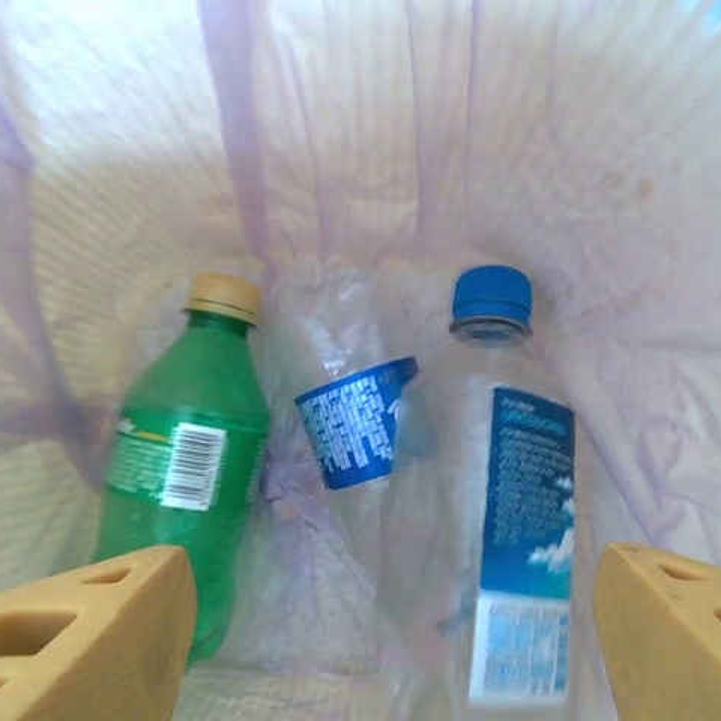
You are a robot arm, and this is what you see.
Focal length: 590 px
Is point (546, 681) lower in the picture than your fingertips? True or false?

True.

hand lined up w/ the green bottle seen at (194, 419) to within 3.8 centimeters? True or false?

False

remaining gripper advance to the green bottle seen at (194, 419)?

The green bottle seen at (194, 419): 12.5 centimeters.

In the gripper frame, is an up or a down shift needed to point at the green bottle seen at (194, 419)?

The gripper should go down.

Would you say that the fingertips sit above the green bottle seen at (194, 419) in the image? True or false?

False.

